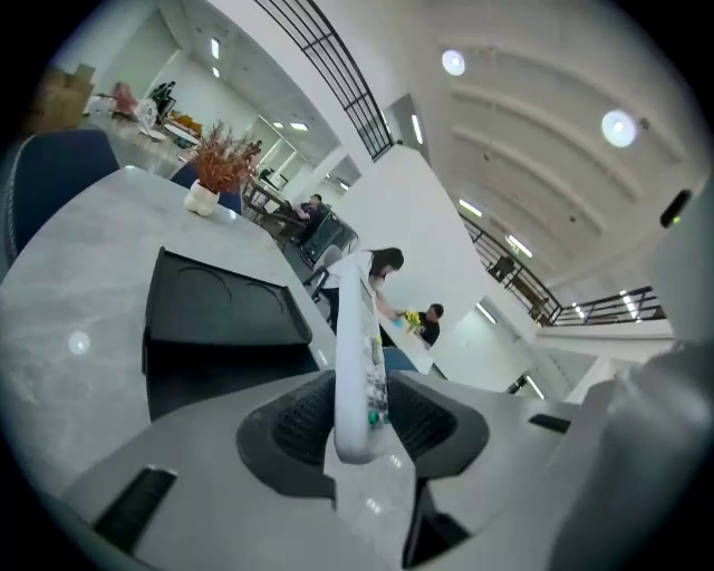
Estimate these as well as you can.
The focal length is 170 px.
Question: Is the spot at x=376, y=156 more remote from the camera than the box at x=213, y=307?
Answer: Yes.

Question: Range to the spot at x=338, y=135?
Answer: About 2.732m.

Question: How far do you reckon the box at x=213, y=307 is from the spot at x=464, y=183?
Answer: About 7.495m.

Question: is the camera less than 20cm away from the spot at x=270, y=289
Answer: No.

